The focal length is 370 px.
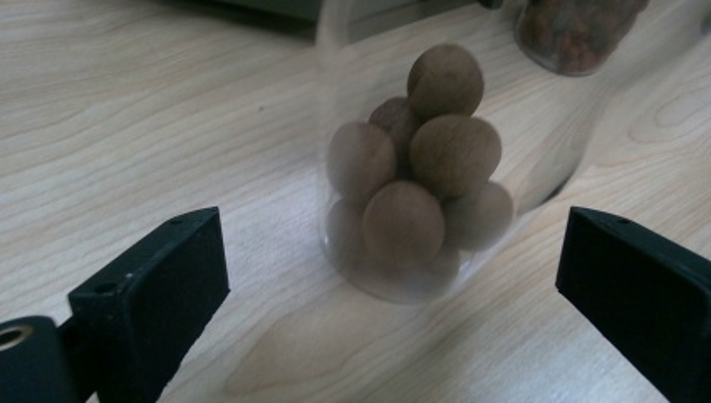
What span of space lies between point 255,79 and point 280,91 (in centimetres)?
1.6

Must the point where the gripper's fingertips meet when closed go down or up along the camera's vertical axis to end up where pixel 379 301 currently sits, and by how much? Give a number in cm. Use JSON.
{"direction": "down", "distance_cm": 3.4}

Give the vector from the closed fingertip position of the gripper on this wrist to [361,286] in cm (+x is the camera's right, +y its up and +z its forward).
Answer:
(-0.7, -2.8, 3.9)

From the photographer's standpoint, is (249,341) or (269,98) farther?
(269,98)

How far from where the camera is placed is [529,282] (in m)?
0.190

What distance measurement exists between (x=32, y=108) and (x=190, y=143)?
0.062 metres

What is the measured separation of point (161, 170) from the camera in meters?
0.157

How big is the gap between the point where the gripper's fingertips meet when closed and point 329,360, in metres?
0.055

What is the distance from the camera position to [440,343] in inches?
5.89

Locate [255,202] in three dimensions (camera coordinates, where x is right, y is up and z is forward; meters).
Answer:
(-0.045, 0.000, 0.162)

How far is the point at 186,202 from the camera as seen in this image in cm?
15.2

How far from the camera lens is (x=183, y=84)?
19.3 centimetres

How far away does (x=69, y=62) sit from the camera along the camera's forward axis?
0.175m

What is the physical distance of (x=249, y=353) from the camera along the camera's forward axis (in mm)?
122

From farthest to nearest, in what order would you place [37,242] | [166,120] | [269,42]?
[269,42], [166,120], [37,242]

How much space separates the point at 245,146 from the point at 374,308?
0.326 ft

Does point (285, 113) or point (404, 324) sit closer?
point (404, 324)

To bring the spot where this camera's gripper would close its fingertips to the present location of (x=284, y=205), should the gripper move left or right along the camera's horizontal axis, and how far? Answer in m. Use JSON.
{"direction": "left", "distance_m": 0.042}

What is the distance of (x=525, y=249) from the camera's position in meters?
0.205

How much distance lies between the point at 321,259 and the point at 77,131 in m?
0.116

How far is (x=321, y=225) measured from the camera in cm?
16.2

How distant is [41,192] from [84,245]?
0.028 metres

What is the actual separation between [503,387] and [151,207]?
159mm

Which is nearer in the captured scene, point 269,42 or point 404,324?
point 404,324

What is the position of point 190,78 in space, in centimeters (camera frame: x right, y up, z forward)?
(-9.0, 6.8, 19.8)

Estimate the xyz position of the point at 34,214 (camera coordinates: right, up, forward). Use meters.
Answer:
(-0.114, -0.004, 0.127)

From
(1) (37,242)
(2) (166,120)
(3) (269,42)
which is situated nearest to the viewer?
(1) (37,242)
